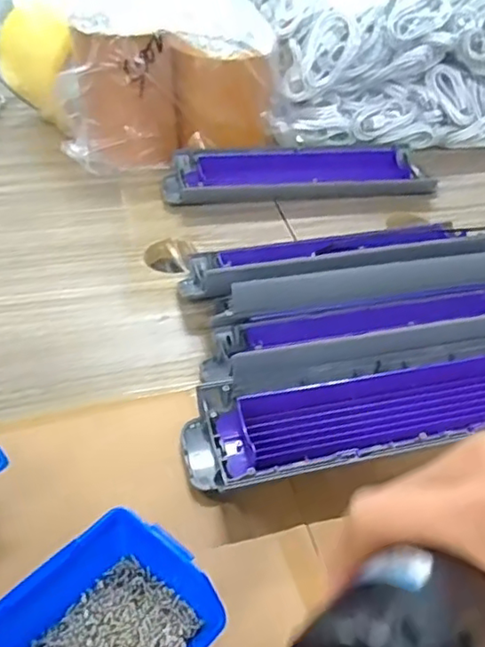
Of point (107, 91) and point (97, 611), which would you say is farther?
point (107, 91)

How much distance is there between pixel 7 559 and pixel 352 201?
485mm

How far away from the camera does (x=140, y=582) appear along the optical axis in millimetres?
328

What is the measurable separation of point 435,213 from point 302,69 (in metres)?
0.219

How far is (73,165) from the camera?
707 millimetres

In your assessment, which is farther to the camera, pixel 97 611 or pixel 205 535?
pixel 205 535

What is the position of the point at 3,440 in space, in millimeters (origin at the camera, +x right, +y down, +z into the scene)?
(-158, 78, 414)

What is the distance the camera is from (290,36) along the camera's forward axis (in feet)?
2.421

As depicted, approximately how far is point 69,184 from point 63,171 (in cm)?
2.5

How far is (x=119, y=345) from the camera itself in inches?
19.78

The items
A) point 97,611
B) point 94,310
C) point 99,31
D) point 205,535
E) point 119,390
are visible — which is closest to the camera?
point 97,611

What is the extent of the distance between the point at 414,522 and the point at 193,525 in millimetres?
228

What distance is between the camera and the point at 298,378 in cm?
43.6

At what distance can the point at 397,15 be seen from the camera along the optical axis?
2.276 feet

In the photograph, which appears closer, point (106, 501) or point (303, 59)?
point (106, 501)

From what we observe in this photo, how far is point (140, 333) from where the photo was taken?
511mm

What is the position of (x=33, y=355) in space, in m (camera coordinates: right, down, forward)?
(-0.162, 0.026, 0.490)

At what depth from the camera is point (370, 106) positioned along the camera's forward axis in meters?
0.740

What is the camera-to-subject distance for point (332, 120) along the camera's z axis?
0.730 meters

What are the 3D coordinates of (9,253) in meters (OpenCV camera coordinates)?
(-0.218, -0.064, 0.606)

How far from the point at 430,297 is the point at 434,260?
0.032m

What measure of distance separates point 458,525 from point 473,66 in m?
0.743

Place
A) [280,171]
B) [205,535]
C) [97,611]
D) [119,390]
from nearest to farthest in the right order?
[97,611] < [205,535] < [119,390] < [280,171]
